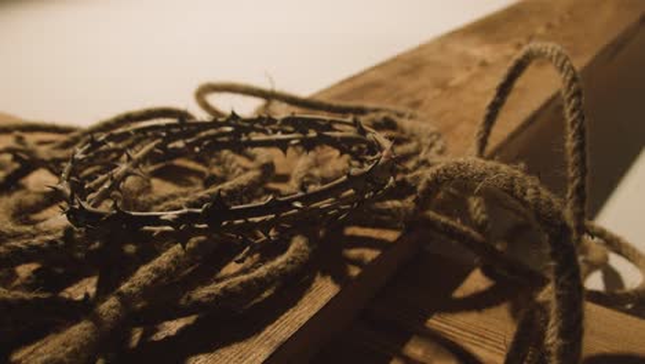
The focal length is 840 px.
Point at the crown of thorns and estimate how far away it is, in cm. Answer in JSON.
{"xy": [217, 138], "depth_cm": 60.0}
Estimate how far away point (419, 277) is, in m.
0.548
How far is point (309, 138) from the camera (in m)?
0.574
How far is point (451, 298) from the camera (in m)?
0.524
